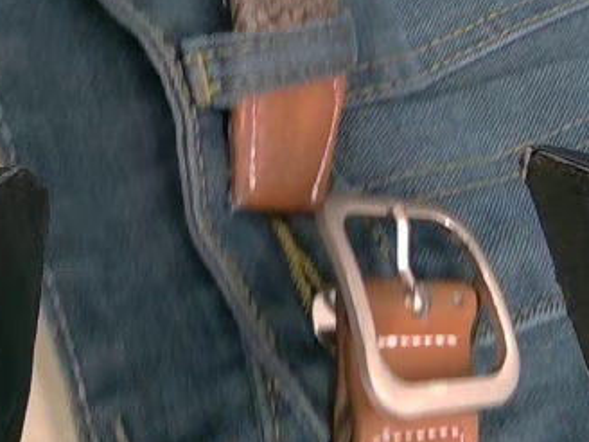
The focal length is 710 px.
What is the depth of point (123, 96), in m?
0.152
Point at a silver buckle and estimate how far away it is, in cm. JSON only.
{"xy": [408, 399], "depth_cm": 12.1}
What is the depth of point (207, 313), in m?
0.140
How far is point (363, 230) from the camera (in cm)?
14.6
